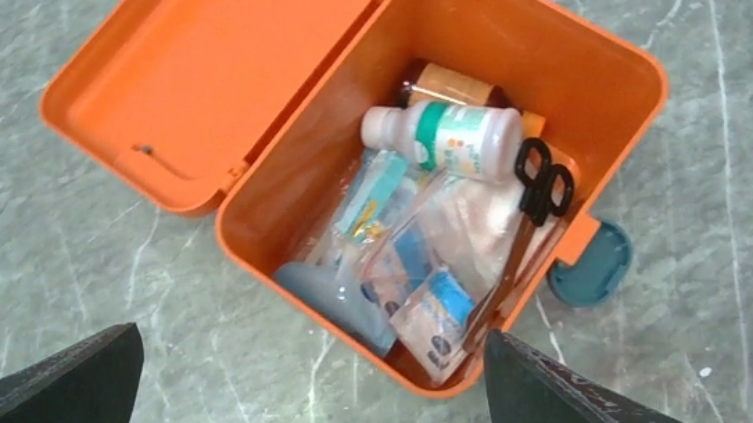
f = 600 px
**Question:** How far ahead along the tool axis is the medicine kit at (304, 197) from the TCP?
**Answer:** Around 0.212 meters

**Question:** The medicine kit at (304, 197), left or right of the fingertips, and how much?
**Answer:** 0.017 meters left

**Question:** What distance along the pointing axis separates the jaws from the white bottle at (449, 140)?
**Answer:** Around 0.211 meters

**Question:** In which direction and by how much should the end effector translate sideways to align with the teal latch at (588, 264)?
**Answer:** 0.137 meters right

**Question:** what's the side-to-side gap from the fingers to the white bottle at (449, 140)
**Answer:** 0.074 meters right

**Question:** Along the gripper's forward direction, how far do the fingertips have left to the teal latch at (588, 264)?
**Answer:** Around 0.119 meters

